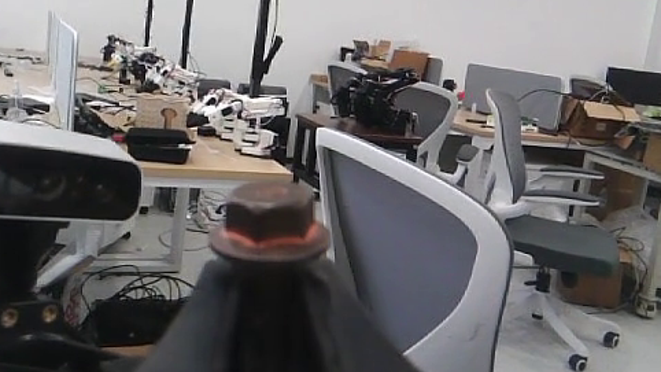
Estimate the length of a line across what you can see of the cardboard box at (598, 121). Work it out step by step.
Physical span ≈ 19.7 cm
Edge pixels: (596, 139), (602, 103)
Span in the image = sqrt((602 - 596)^2 + (139 - 103)^2) = 36 px
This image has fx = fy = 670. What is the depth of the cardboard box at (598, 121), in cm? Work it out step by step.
Distance = focal length * physical span / span in the image = 670 * 19.7 / 36 = 366.6 cm
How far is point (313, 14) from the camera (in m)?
5.114
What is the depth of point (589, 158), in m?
3.535
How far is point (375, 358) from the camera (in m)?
0.083
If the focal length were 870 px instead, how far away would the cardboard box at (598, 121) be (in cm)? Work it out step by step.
Distance = focal length * physical span / span in the image = 870 * 19.7 / 36 = 476.1 cm
